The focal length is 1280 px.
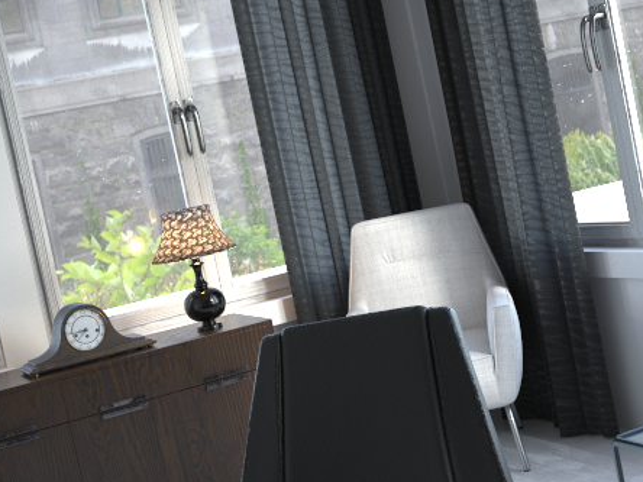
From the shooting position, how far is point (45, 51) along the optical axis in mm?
4338

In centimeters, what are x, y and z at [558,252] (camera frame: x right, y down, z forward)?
(77, 4, 418)

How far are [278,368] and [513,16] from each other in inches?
82.9

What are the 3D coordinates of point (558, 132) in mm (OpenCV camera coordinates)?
(748, -344, 4062)

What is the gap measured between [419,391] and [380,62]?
260 centimetres

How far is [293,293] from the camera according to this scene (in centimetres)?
453

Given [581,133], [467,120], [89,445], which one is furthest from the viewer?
[467,120]

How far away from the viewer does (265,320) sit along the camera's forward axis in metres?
4.10

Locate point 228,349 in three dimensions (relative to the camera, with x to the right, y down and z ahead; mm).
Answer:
(-295, 342, 4049)

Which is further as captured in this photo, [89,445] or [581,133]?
[581,133]

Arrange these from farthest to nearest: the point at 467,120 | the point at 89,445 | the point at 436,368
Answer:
the point at 467,120 → the point at 89,445 → the point at 436,368

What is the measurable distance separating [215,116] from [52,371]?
1.14m

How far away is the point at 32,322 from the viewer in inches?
169

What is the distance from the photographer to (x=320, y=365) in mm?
2354

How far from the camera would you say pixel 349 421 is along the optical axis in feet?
7.57

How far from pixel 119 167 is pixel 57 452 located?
3.53 ft

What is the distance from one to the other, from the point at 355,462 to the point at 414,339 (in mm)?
243

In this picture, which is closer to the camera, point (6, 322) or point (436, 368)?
point (436, 368)

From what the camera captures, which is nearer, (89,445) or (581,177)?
(89,445)

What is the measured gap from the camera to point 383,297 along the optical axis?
4507mm

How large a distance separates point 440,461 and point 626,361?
209 centimetres

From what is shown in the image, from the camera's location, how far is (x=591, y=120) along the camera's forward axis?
4.15 m

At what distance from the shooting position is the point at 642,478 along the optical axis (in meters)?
3.71
